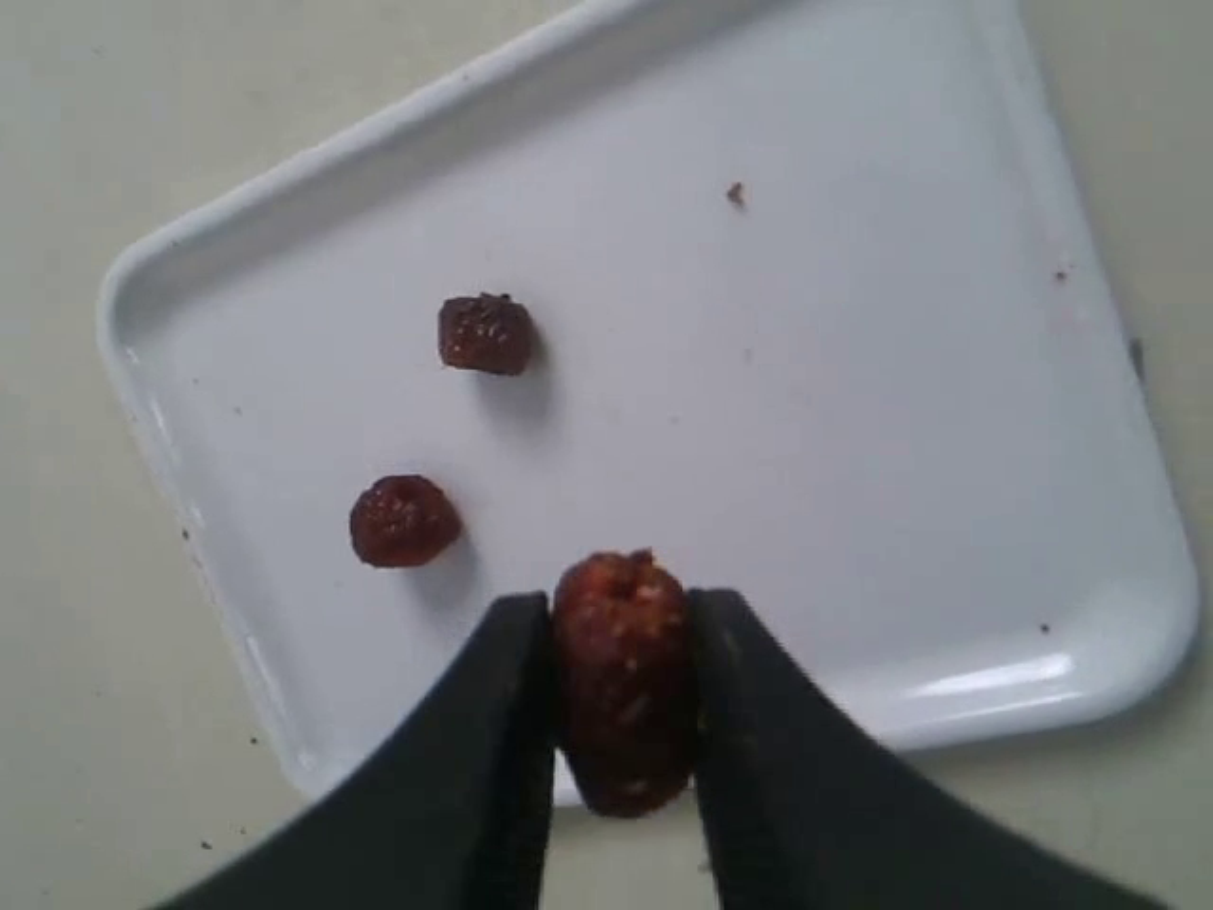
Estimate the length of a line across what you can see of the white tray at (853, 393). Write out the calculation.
Real size ≈ 26.2 cm
Edges: (197, 558), (1103, 280)
Size in the image = √((1103 - 197)² + (558 - 280)²) = 948 px
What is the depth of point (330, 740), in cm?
29.7
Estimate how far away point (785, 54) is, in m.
0.212
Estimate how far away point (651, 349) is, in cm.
23.8
